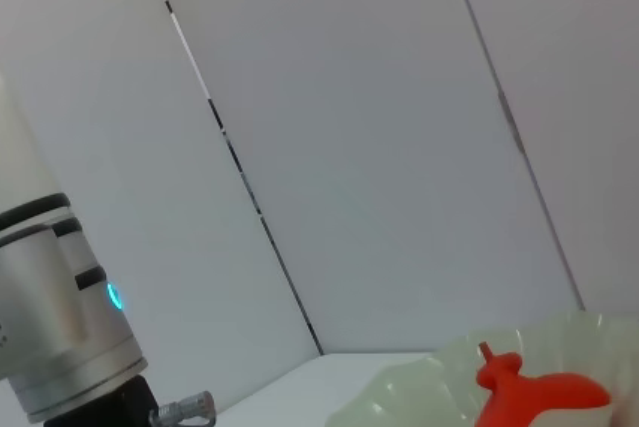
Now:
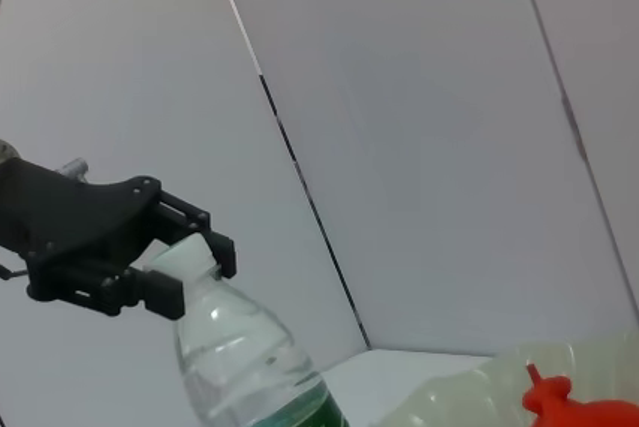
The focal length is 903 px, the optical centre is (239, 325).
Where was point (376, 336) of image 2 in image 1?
[328, 341]
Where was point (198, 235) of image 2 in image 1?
moved
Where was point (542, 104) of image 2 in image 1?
[479, 100]
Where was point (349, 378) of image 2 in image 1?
[304, 380]
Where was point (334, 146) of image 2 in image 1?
[280, 154]
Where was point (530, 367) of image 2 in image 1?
[482, 345]
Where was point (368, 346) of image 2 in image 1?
[321, 352]
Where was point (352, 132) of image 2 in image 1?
[297, 140]
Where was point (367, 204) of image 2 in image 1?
[314, 210]
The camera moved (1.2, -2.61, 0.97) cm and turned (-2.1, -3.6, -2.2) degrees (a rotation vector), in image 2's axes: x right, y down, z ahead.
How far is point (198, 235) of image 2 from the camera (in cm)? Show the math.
Match in image 1: it moved, so can't triangulate
Estimated depth ≈ 42.6 cm
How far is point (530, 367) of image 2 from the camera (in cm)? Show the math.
Match in image 1: (482, 345)
Lens distortion: small
Without the rotation = (482, 345) rotated by (2.1, 3.6, 2.2) degrees = (544, 323)
Parallax in y = 323 - 367 = -44 px
Pixels from centre = 323 - 325 = -2 px
Depth = (focal length * move down - pixels from centre * move ahead) / parallax = (903 * (-2.61) - (-2) * 0.97) / (-44) = (-2356.83 - (-1.94)) / (-44) = -2354.89 / (-44) = 53.5 cm
